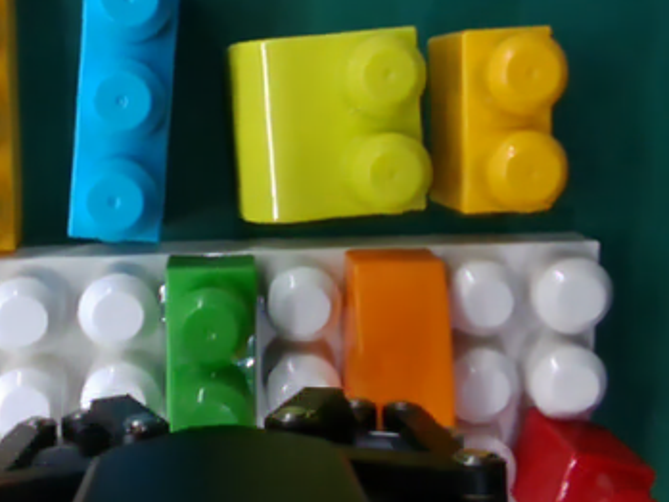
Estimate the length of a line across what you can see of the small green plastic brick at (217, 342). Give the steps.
Real size ~ 2.7 cm
Endpoints: (167, 342), (248, 342)
Apparent size = 248 - 167 = 81 px
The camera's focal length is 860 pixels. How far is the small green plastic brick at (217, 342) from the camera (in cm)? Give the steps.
Distance = focal length * real size / apparent size = 860 * 2.7 / 81 = 28.7 cm
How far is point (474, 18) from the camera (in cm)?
33.7
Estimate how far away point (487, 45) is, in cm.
29.4
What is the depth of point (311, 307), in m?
0.302
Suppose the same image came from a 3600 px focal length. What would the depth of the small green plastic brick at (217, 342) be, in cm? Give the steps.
Distance = focal length * real size / apparent size = 3600 * 2.7 / 81 = 120.0 cm
